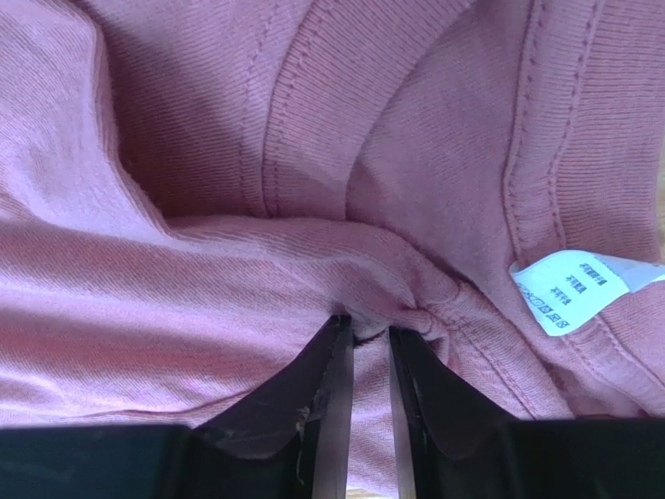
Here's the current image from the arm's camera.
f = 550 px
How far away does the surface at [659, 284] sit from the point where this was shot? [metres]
Around 0.124 m.

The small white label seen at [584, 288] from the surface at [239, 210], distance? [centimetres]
Around 8.1 cm, point to point.

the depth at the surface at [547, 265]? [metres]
The surface at [547, 265] sits about 0.123 m away.

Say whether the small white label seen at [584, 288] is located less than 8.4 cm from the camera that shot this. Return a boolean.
False

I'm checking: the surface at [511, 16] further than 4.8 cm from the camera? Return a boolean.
True

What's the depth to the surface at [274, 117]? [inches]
The depth is 4.2 in.

